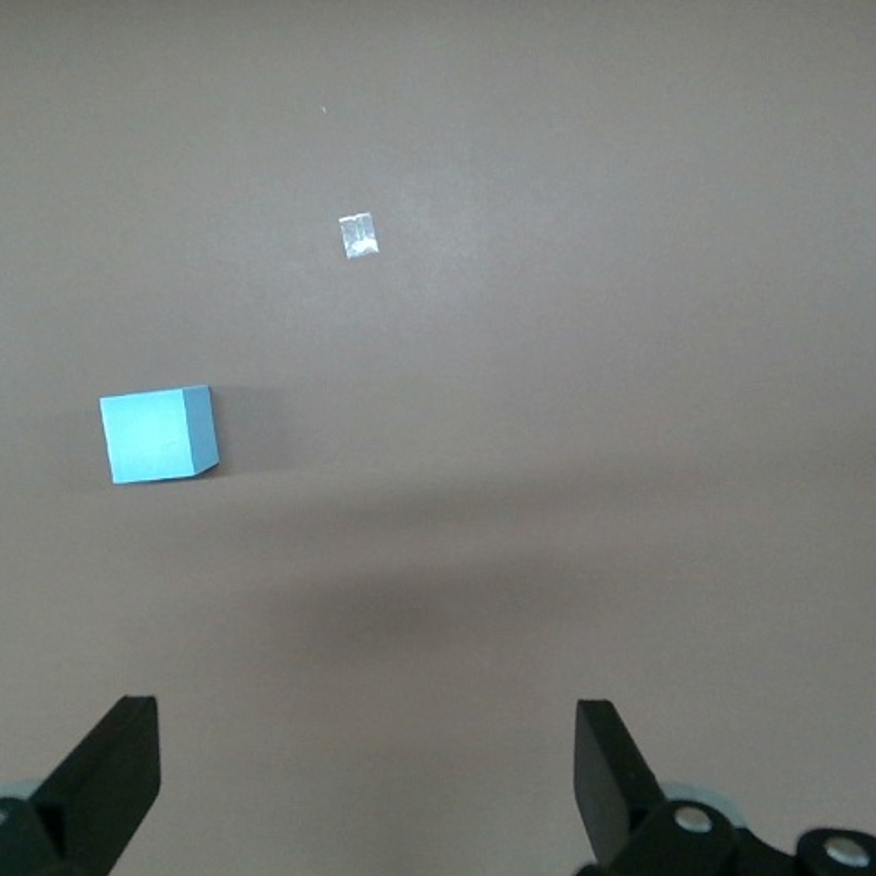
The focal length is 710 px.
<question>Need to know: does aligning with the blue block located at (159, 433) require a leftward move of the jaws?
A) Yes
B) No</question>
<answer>A</answer>
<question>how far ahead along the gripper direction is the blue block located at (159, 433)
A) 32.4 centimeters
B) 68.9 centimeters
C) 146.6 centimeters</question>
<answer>A</answer>
